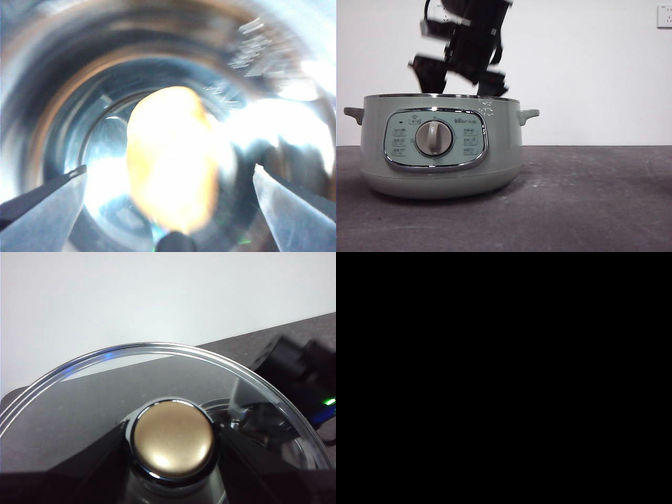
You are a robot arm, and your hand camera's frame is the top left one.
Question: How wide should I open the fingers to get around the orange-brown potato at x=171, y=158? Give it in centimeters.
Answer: About 5.7 centimeters, judging by the image.

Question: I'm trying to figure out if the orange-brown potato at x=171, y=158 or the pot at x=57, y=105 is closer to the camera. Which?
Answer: I'd say the orange-brown potato.

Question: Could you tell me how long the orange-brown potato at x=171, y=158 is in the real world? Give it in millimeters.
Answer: Estimated 87 millimeters.

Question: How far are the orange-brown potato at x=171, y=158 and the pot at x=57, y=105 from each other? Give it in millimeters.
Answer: About 101 millimeters apart.

